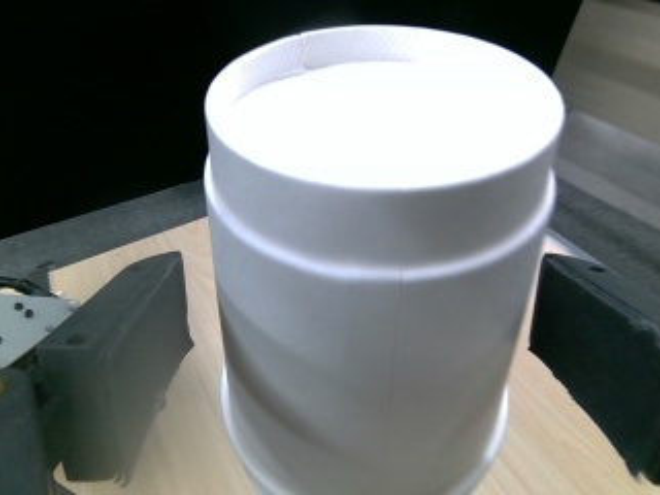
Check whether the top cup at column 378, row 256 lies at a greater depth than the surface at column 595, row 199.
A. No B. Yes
A

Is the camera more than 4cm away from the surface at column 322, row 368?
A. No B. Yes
B

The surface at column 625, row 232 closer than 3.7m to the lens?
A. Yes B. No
A

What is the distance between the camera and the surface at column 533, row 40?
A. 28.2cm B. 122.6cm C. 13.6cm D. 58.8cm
B

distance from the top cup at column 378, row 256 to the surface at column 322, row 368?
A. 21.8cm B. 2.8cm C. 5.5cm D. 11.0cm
B

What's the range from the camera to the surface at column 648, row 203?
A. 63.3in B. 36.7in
A

